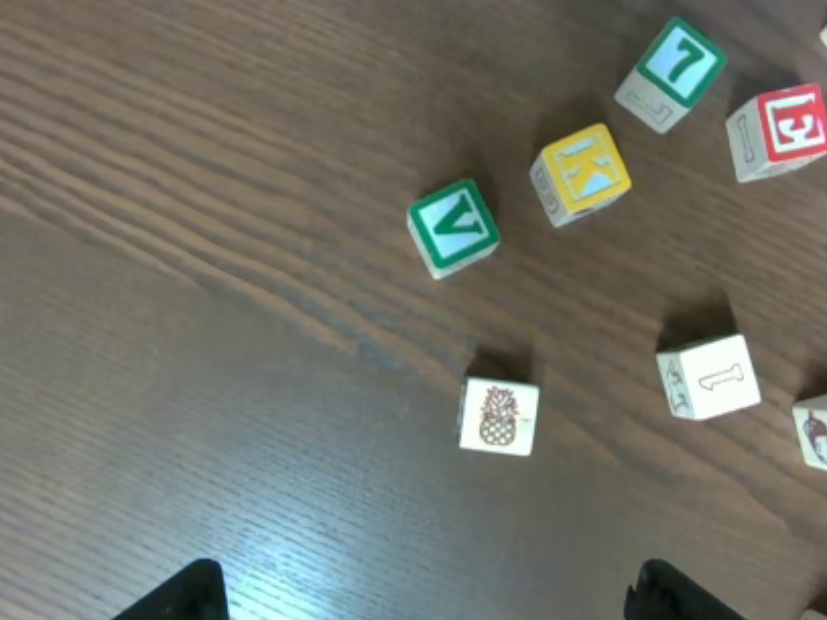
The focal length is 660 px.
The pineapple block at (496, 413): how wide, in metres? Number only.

0.031

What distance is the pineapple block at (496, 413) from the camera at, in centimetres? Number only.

27.6

